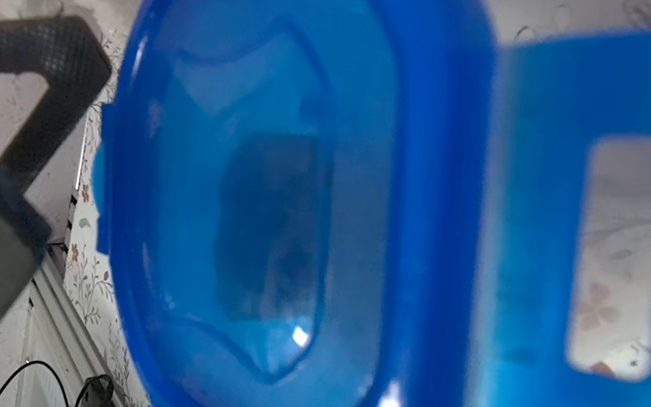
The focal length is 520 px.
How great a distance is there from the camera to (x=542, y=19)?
0.666 ft

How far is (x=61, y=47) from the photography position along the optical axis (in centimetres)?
12.8

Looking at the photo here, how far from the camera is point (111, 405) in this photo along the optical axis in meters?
0.431

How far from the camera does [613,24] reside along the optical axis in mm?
190

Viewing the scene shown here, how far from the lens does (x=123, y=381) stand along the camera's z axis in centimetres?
42.3

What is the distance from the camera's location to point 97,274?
45.9cm
